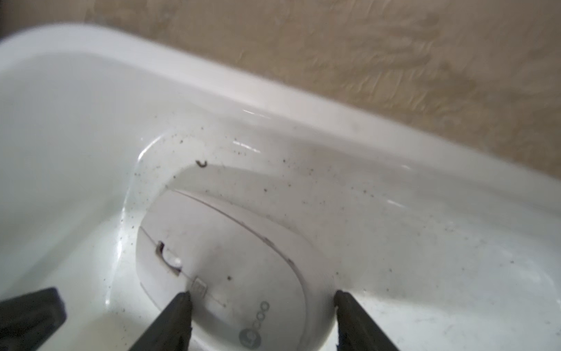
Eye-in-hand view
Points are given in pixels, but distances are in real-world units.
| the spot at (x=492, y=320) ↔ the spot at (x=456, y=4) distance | 14 centimeters. |
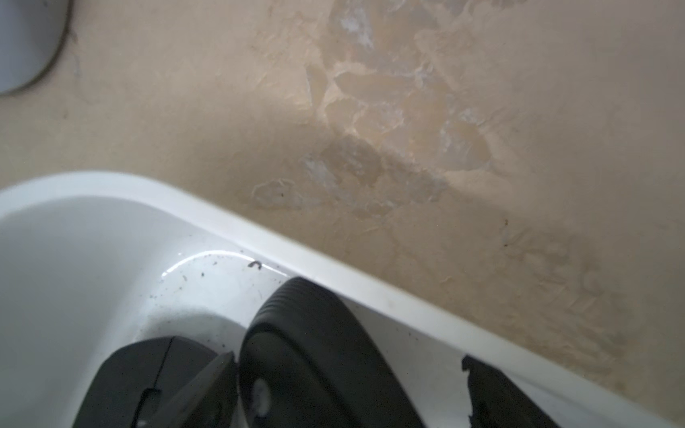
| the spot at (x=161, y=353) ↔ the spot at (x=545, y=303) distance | 17 centimeters. |
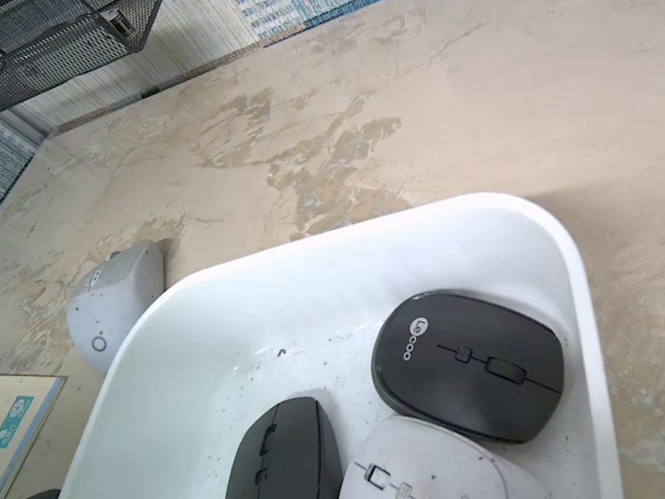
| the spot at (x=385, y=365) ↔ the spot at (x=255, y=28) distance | 51 centimeters. |
